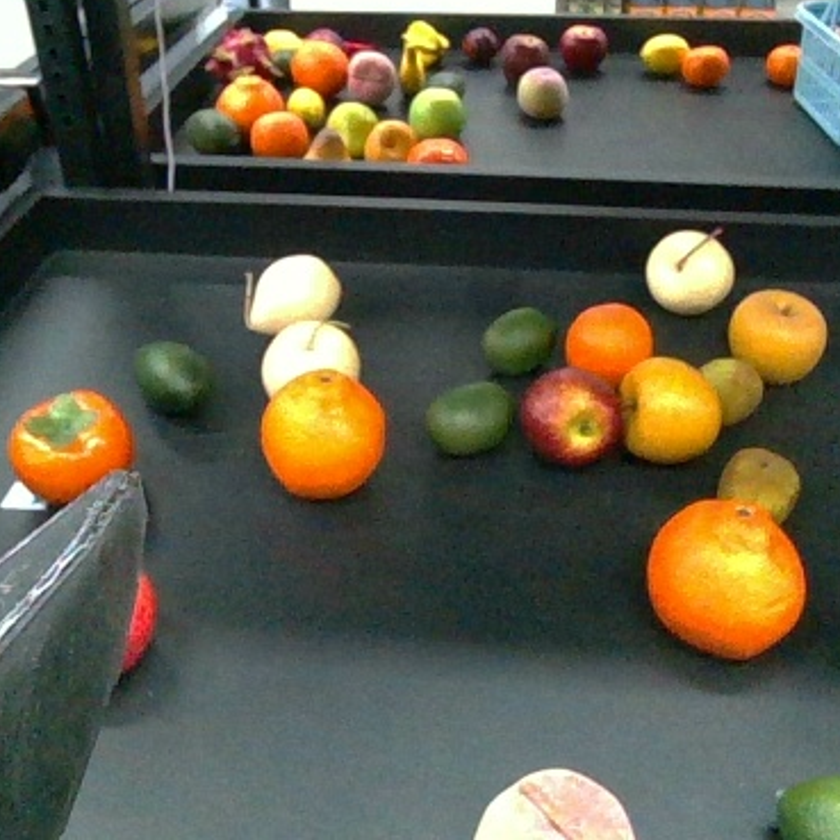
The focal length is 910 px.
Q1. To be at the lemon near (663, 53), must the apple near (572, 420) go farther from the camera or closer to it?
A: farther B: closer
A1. A

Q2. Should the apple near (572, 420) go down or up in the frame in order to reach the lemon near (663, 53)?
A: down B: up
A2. B

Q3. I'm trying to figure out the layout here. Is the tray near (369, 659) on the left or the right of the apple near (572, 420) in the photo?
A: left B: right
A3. A

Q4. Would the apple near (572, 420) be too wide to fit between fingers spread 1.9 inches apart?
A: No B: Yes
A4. B

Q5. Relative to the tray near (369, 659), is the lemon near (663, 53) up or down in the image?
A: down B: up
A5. B

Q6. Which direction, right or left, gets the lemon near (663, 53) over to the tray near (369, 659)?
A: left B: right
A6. A

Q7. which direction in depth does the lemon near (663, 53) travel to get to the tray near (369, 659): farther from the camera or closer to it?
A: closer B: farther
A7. A

